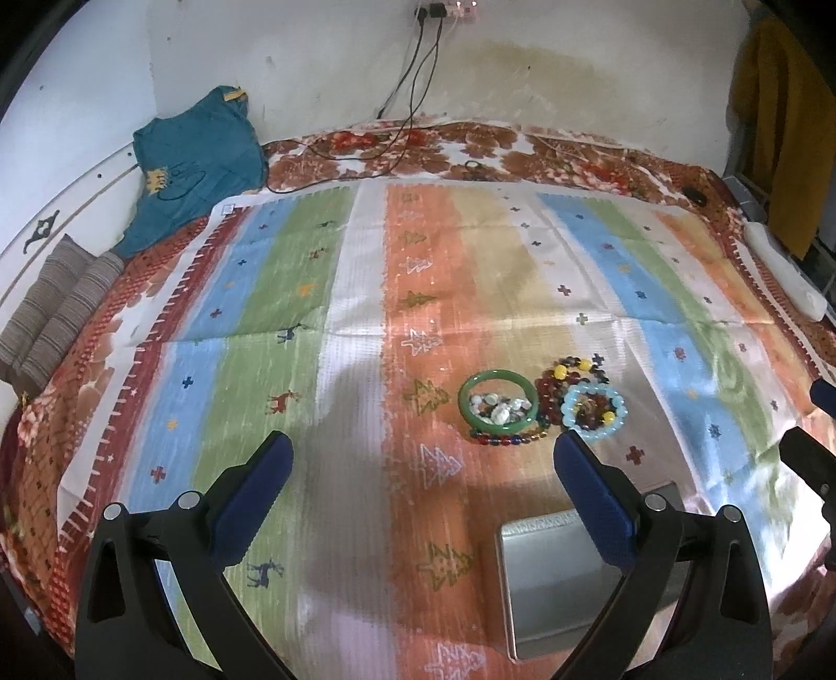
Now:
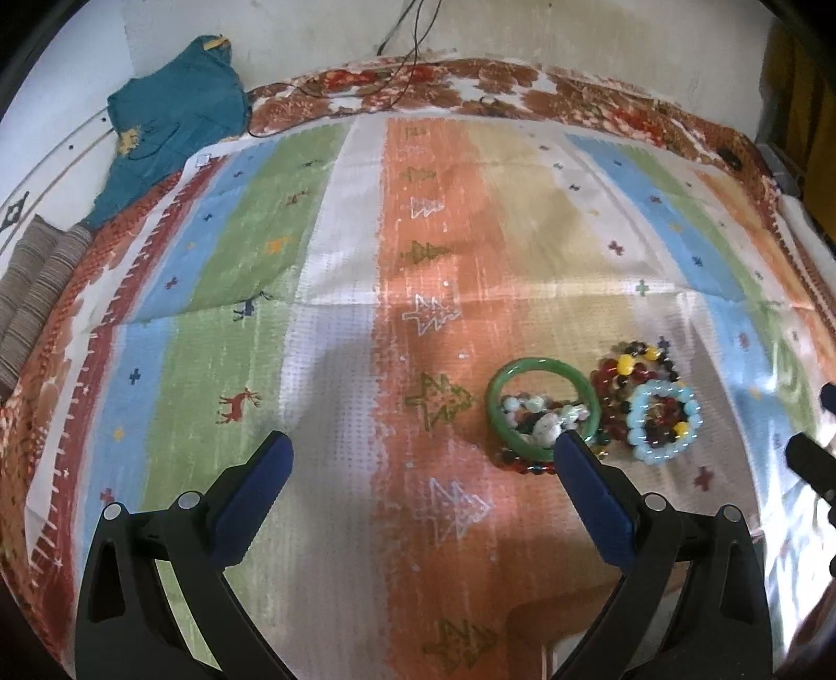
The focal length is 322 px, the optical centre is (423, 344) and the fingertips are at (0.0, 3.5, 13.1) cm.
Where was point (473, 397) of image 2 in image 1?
[450, 395]
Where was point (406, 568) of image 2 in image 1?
[404, 503]
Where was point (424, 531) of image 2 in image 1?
[416, 477]
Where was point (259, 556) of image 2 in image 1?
[297, 501]
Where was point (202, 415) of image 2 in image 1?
[253, 408]
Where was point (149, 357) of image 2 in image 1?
[201, 367]
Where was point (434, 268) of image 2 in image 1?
[424, 310]
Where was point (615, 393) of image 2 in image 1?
[553, 392]
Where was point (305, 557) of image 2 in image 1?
[331, 498]
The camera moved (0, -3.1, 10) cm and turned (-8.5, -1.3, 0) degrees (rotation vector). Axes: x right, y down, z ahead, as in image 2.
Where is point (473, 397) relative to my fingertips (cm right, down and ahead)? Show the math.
Match in image 1: (450, 395)
Lens distortion: small
Corrected for the turn = (450, 395) rotated by (8.5, 1.3, 0) degrees = (457, 347)
Shift in y = 347 - 397 = -50 px
Pixels from centre = 347 - 344 = 3 px
Depth = (focal length × move down - pixels from centre × move ahead) / shift = (322 × (-3.1) - 3 × 10) / (-50) = (-998.2 - 30) / (-50) = -1028.2 / (-50) = 20.6 cm
Right of the camera = (x - centre x) × depth / focal length = (473 - 423) × 20.6 / 322 = 3.2 cm
Down from the camera = (y - centre y) × depth / focal length = (397 - 344) × 20.6 / 322 = 3.4 cm
Offset = (right, down, depth) - fingertips = (3.2, 3.4, 20.6) - (0.0, 3.5, 13.1) = (3.2, -0.1, 7.5) cm
Is that point where the fingertips would close? no
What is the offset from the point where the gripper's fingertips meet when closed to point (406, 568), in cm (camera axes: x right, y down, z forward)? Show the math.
Match in image 1: (404, 503)
Lens distortion: too large to triangulate
Depth ≈ 13.9 cm
Right of the camera ≈ -0.9 cm
Down from the camera ≈ 11.7 cm
Offset = (right, down, depth) - fingertips = (-0.9, 11.7, 13.9) - (0.0, 3.5, 13.1) = (-0.9, 8.2, 0.8) cm
Is that point where the fingertips would close? no
